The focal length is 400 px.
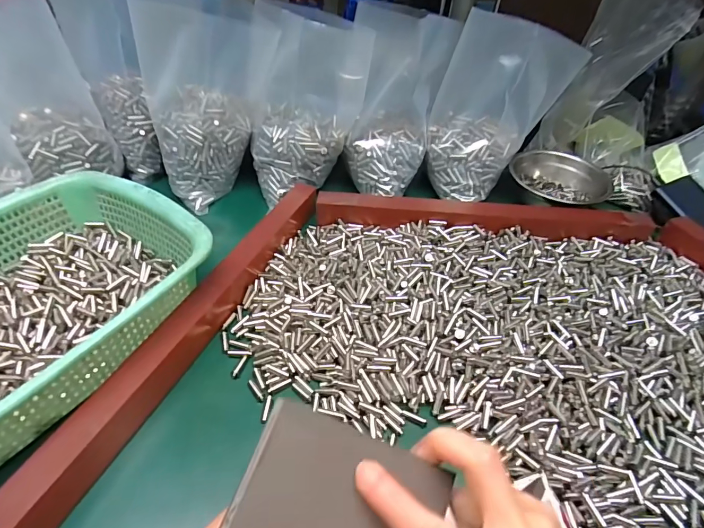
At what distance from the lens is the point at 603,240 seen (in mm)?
478

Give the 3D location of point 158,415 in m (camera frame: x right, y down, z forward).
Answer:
(-0.151, 0.119, 0.313)

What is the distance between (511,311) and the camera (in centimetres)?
39.9

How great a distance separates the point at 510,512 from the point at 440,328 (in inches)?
7.73

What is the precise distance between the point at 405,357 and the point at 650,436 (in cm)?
19.8

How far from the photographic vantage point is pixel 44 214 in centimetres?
40.6

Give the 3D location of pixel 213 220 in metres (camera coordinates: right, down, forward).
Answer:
(-0.186, -0.059, 0.532)

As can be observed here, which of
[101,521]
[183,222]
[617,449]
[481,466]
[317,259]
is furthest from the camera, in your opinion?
[317,259]

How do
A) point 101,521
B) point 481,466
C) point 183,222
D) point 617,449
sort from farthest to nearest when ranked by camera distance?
point 183,222 → point 617,449 → point 101,521 → point 481,466

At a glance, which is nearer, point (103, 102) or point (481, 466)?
point (481, 466)

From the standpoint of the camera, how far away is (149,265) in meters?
0.404

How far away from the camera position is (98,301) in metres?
0.375

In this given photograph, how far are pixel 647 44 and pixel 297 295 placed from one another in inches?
19.39

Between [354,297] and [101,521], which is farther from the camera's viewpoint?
[354,297]

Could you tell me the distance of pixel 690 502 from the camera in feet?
0.933

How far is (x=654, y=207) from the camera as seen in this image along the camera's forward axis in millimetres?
529

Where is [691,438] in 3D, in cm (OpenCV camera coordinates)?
(26.6, 13.7, 31.7)

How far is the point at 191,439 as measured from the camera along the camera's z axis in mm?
310

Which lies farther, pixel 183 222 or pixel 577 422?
pixel 183 222

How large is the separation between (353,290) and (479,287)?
5.37 inches

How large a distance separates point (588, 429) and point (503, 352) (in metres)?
0.083

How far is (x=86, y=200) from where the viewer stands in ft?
1.387

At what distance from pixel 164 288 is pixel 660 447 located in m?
0.403
